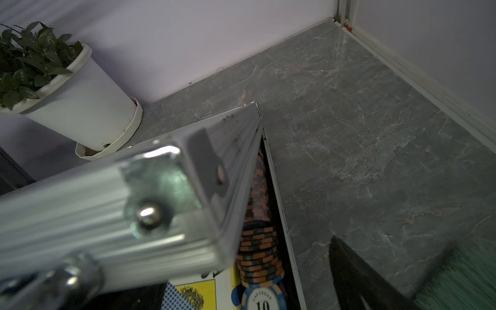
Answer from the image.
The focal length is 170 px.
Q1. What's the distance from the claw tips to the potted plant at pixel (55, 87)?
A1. roughly 37.0 centimeters

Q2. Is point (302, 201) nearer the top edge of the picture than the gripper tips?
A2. yes

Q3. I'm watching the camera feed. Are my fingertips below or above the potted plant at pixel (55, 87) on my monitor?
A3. below

